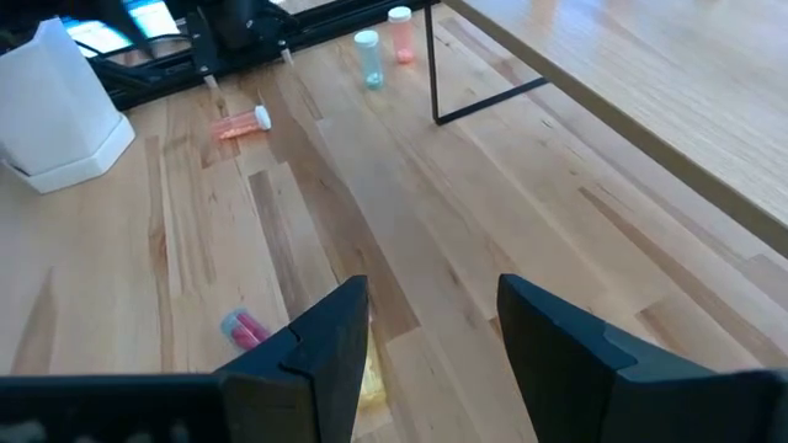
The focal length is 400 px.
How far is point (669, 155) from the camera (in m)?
0.175
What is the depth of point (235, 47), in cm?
53.7
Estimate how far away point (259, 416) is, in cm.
4.2
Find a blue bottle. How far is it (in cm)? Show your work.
Location: (367, 38)
Endpoints: (365, 30), (373, 88)
Apparent size = sqrt((373 - 365)^2 + (88 - 30)^2) = 59 px
Actual size ≈ 6.5 cm
Distance = focal length * actual size / apparent size = 400 * 6.5 / 59 = 44.1 cm
